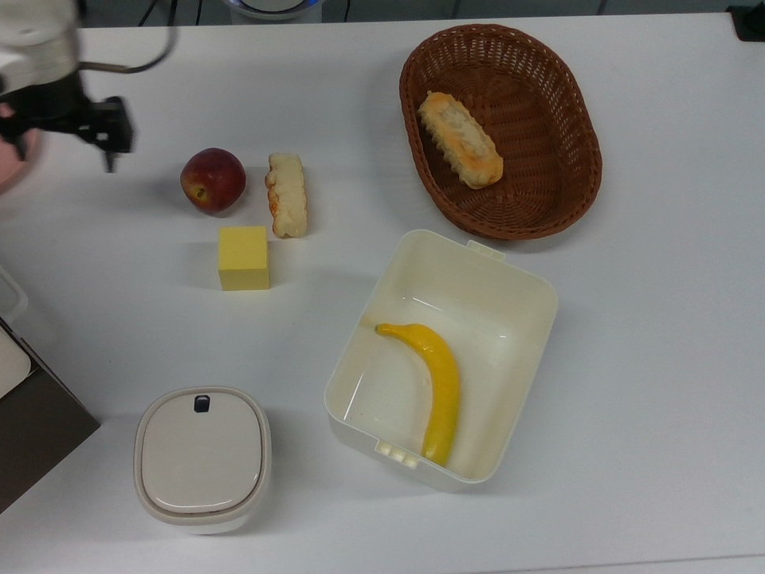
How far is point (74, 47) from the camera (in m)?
0.611
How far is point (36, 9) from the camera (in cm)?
55.1
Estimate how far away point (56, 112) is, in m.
0.658
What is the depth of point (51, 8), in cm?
56.2
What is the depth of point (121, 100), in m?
0.703
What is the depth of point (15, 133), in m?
0.724
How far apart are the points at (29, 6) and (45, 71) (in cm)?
6.8
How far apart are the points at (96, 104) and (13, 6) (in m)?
0.164
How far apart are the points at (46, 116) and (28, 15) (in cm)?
12.3
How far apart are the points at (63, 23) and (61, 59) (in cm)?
3.3
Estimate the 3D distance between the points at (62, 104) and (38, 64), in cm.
6.5
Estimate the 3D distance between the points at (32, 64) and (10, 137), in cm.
16.6
